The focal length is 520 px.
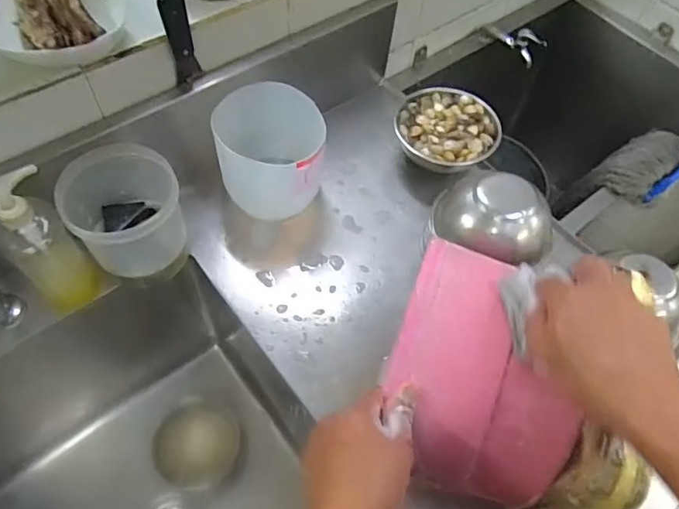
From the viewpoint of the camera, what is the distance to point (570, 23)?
137.2cm

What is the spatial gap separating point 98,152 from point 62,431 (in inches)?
22.91

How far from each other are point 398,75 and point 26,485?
39.89 inches

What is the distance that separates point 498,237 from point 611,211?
1.124 metres

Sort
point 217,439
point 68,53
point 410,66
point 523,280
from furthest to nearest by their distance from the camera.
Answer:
point 410,66, point 217,439, point 68,53, point 523,280

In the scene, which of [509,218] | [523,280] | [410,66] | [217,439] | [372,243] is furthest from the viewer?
[410,66]

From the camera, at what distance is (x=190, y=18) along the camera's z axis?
0.665 meters

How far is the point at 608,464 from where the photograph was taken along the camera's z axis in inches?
15.99

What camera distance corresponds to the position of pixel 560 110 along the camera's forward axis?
1484 mm

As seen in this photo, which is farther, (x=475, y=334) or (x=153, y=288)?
(x=153, y=288)

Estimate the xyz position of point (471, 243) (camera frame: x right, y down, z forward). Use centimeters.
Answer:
(17.8, -1.5, 70.0)

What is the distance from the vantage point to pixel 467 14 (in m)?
1.096

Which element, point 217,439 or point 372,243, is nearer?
point 372,243

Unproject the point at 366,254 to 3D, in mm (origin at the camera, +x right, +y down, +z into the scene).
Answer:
(41, 1, 789)

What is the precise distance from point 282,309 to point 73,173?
1.072 feet

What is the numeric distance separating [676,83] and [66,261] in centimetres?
140.6

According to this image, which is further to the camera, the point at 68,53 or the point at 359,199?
the point at 359,199

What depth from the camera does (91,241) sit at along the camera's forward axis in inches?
25.20

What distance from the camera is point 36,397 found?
0.914 meters

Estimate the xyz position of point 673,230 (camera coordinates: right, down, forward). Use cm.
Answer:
(89.0, -6.5, 138.0)

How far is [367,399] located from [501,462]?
13.9 centimetres

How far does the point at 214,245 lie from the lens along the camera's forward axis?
2.590 feet

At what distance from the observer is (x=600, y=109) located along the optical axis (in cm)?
142.7
